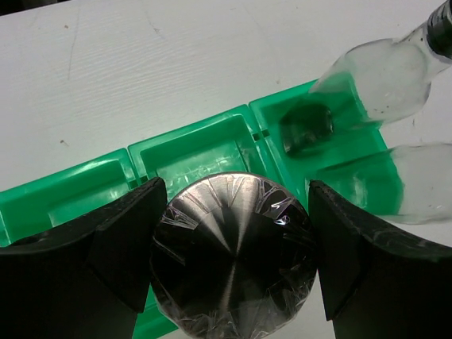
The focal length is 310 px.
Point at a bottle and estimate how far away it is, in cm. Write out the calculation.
Location: (376, 85)
Opposite edges: (385, 38), (425, 101)
Span in pixels = √((425 - 385)² + (101 - 38)²) = 75 px
Physical span ≈ 4.7 cm
Distance from the camera = focal length × physical span / span in pixels = 310 × 4.7 / 75 = 19.4 cm
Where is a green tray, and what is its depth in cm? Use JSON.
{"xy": [239, 140], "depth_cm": 35.4}
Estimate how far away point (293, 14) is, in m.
0.424
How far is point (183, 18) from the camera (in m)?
0.397
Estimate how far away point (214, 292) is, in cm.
11.0
